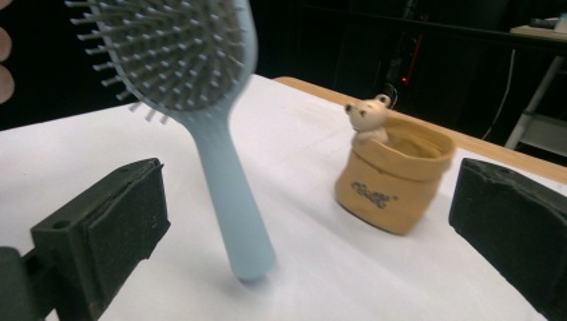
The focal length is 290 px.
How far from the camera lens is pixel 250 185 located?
294 millimetres

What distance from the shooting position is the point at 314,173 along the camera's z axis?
1.043 ft

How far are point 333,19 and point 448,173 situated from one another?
1.128 m

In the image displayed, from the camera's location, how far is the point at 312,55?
1415 mm

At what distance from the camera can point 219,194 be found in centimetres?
16.8

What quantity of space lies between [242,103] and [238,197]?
0.326 meters

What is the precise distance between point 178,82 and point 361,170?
156mm

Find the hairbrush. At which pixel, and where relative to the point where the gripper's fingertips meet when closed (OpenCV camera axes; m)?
[201,114], offset (-0.050, -0.030, 0.034)

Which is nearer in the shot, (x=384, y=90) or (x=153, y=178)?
(x=153, y=178)

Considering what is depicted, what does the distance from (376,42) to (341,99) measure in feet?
3.667

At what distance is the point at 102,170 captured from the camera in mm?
302

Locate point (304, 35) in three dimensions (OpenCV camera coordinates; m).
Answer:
(0.102, -0.599, 1.390)

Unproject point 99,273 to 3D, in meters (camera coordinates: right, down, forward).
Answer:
(-0.038, 0.023, 0.060)

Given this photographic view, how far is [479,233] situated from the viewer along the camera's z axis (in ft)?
0.261

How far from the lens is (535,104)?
1276 mm

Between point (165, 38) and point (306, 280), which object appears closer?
point (165, 38)

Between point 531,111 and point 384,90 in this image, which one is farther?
point 384,90

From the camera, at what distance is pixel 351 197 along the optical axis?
253 mm
